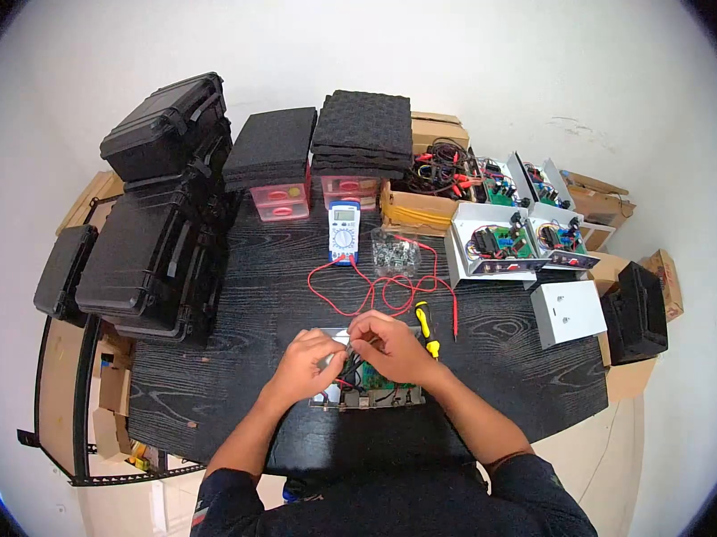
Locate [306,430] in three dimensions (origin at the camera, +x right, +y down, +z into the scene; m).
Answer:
(-0.096, 0.304, 0.444)

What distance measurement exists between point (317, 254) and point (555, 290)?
57.6 centimetres

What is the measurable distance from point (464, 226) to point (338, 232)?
10.97 inches

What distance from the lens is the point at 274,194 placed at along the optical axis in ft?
2.052

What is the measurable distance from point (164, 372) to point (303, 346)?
0.390m

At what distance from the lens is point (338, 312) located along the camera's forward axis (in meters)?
0.570

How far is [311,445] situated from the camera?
43.2 centimetres

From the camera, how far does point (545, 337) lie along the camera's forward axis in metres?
0.506

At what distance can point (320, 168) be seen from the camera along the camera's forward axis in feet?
1.790

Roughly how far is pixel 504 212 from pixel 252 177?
23.23 inches

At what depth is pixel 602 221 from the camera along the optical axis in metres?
1.240

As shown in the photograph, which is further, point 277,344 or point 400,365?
point 277,344

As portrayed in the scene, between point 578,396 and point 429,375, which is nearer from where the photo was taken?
point 429,375

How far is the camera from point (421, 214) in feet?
1.978

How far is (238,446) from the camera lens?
33.7 cm

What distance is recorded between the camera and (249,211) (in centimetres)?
71.2

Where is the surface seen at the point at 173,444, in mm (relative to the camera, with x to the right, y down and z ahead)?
(-403, 387, 403)

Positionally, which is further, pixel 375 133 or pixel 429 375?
pixel 375 133

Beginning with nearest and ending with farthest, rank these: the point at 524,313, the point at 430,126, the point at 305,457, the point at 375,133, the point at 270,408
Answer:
the point at 270,408
the point at 305,457
the point at 375,133
the point at 524,313
the point at 430,126

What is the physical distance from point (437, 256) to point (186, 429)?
69.1 centimetres

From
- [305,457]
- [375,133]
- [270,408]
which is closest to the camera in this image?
[270,408]

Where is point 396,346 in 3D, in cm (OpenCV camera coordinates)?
(5.4, 11.0, 37.5)

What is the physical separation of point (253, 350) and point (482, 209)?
597 mm
